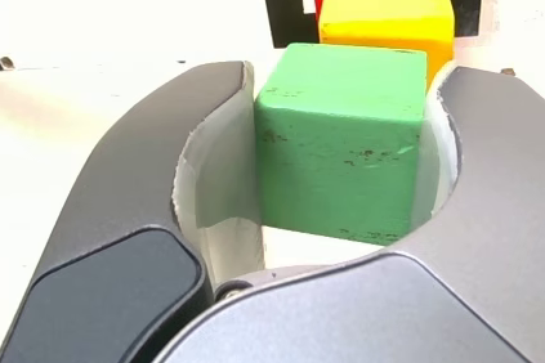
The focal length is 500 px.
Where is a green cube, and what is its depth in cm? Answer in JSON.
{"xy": [315, 157], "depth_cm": 11.4}
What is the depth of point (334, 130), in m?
0.109
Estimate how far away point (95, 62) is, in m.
0.288
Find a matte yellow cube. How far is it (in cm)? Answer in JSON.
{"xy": [398, 7], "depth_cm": 15.5}
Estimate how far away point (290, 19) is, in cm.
24.8
